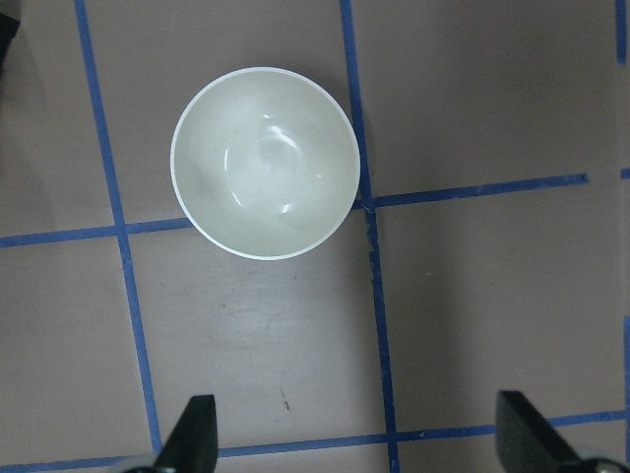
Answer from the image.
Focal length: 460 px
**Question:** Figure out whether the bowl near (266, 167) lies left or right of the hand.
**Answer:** left

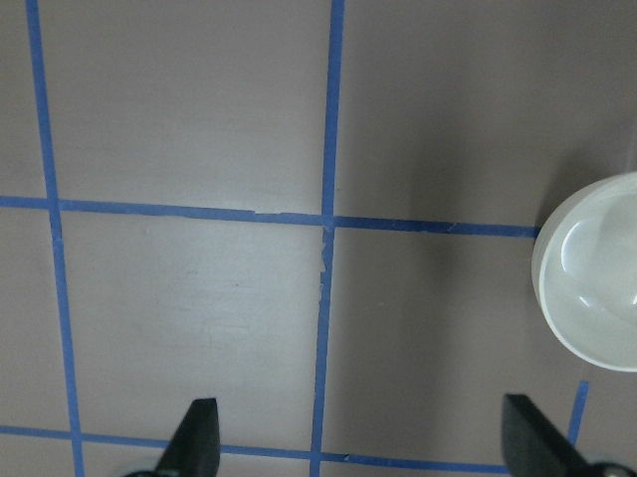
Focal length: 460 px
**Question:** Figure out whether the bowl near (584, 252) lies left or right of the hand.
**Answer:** right

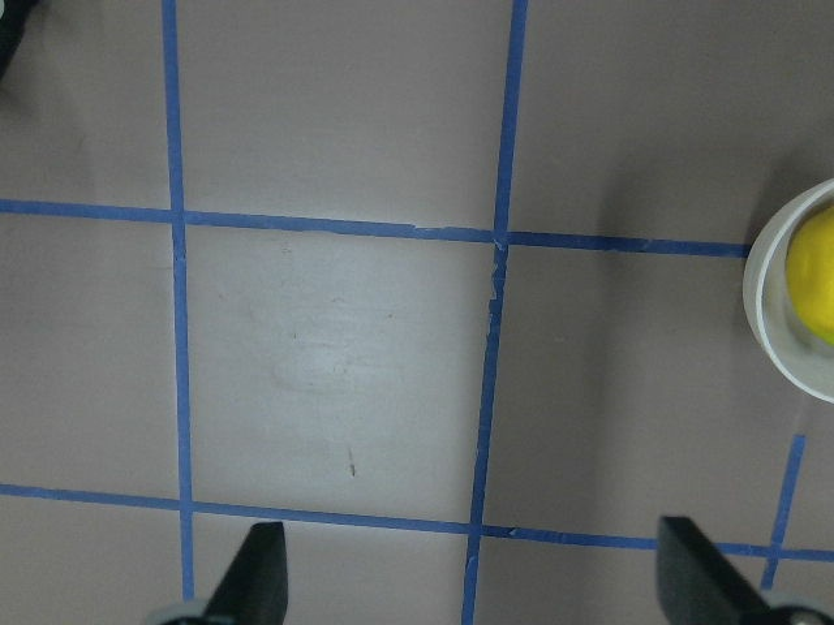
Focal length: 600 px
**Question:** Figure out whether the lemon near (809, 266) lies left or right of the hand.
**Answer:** right

